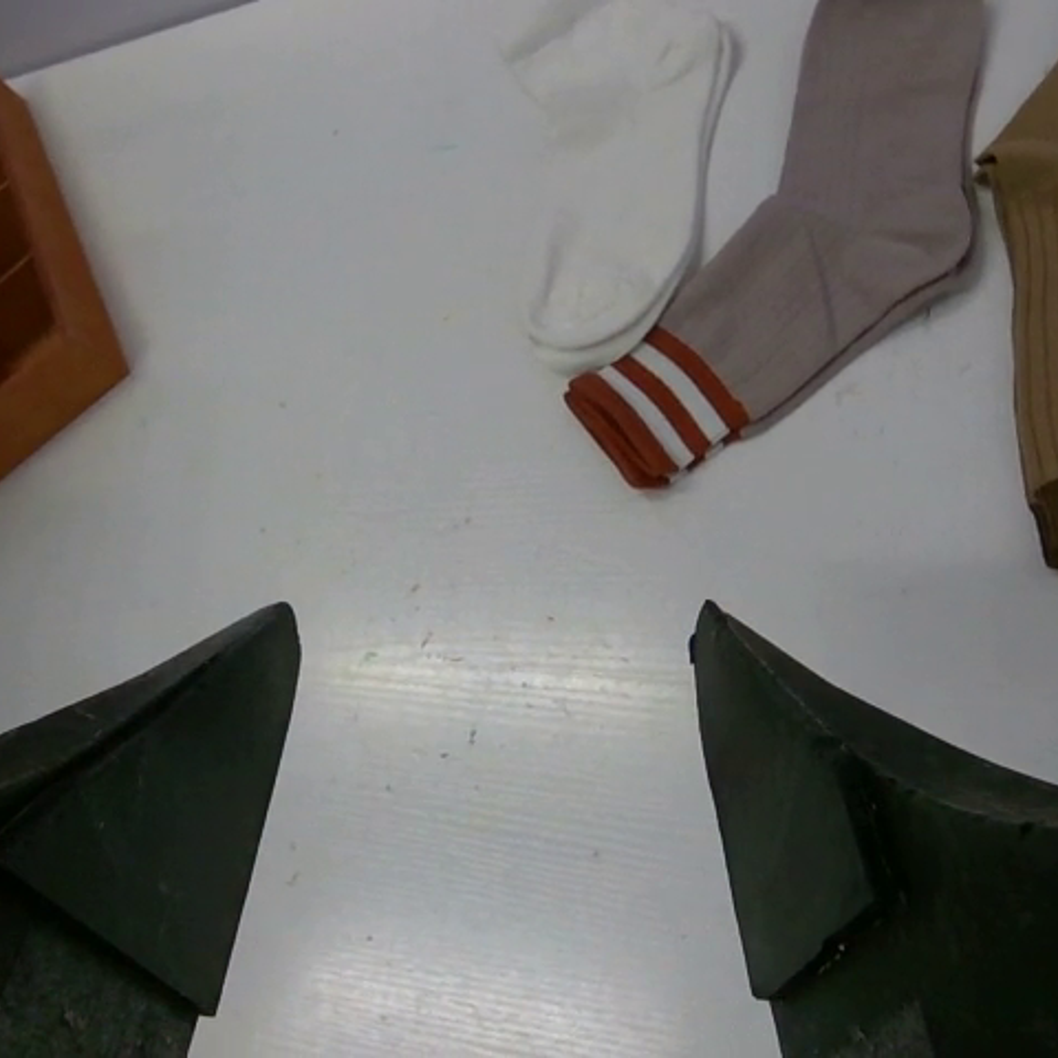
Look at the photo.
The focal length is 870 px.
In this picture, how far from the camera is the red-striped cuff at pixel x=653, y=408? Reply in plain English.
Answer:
In this image, the depth of the red-striped cuff at pixel x=653, y=408 is roughly 392 mm.
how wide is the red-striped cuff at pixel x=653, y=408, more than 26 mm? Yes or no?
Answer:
Yes
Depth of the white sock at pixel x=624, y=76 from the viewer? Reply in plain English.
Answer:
Along the camera's viewing axis, the white sock at pixel x=624, y=76 is 474 mm out.
